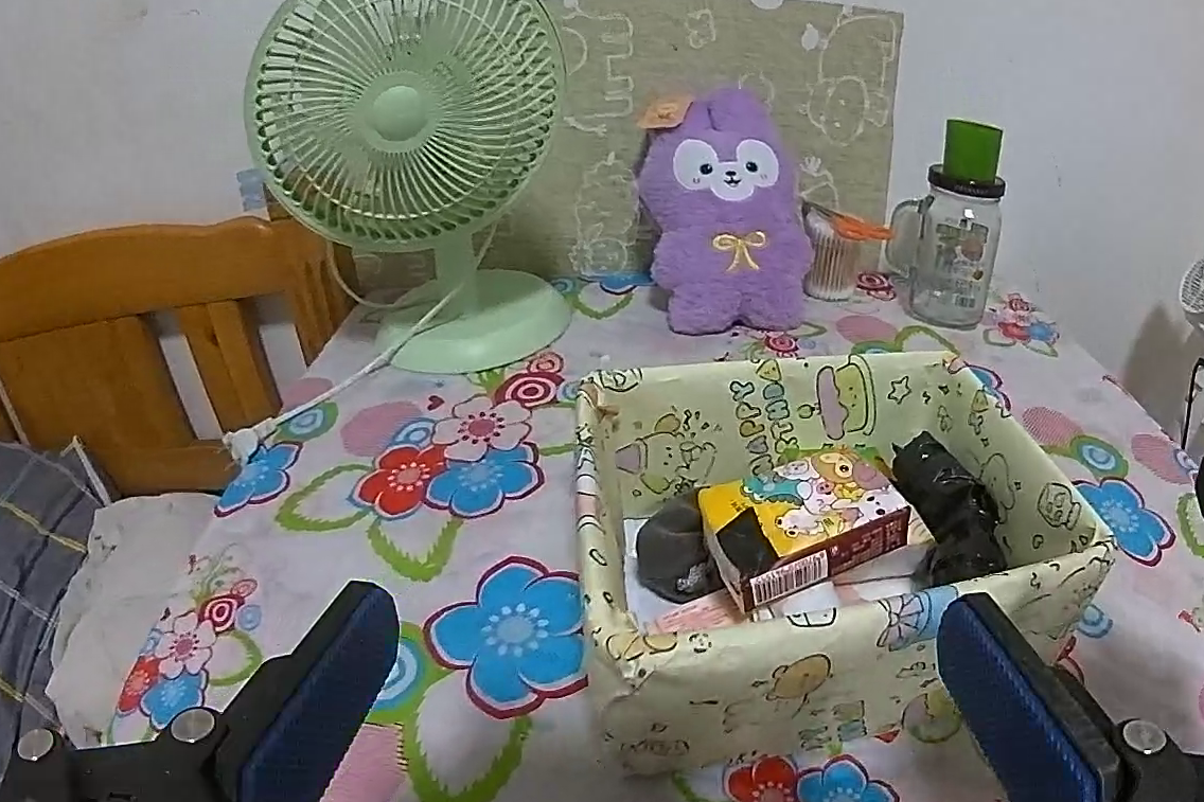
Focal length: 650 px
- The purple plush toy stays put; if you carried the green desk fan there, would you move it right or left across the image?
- Right.
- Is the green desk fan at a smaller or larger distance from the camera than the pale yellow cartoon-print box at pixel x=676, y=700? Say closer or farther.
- Farther.
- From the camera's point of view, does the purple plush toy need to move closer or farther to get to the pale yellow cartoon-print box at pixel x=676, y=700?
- Closer.
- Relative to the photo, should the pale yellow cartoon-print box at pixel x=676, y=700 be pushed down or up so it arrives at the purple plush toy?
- Up.
